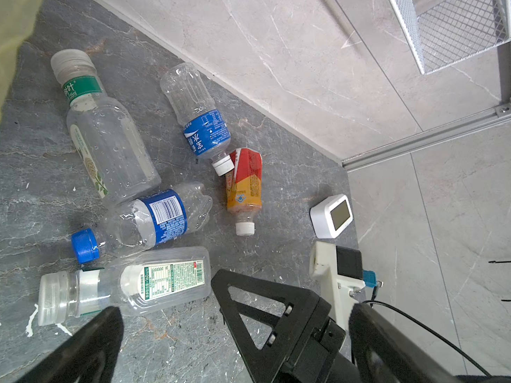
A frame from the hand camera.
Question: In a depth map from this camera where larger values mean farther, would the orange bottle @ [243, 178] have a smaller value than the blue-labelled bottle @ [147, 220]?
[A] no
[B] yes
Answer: [A] no

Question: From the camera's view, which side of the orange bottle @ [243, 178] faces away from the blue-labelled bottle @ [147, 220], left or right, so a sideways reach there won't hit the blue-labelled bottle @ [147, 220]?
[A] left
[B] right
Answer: [B] right

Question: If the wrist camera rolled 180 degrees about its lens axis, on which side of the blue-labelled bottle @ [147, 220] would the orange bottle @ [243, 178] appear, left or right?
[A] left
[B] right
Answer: [A] left

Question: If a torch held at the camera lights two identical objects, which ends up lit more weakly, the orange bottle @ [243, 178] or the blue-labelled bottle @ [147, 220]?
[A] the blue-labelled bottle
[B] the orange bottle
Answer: [B] the orange bottle

